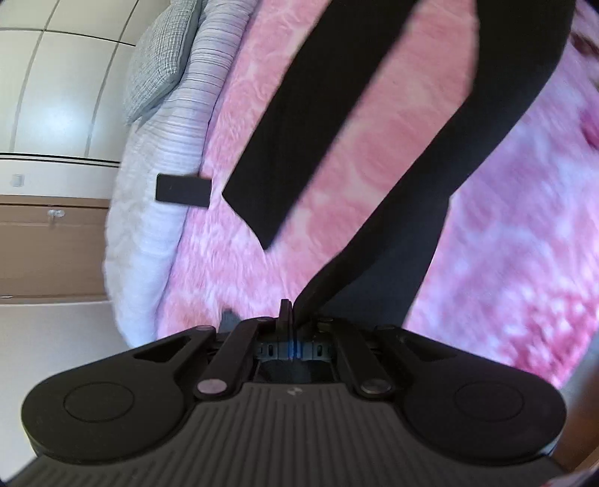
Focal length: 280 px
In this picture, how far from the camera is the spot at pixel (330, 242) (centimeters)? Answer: 41.2cm or so.
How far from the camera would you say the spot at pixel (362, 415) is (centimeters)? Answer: Roughly 5.1cm.
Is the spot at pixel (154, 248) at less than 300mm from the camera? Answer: no
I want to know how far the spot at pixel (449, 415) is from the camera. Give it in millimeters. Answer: Maybe 47mm.
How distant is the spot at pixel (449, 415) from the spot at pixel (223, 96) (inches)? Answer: That's roughly 28.9in.
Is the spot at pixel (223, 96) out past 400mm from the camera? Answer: yes
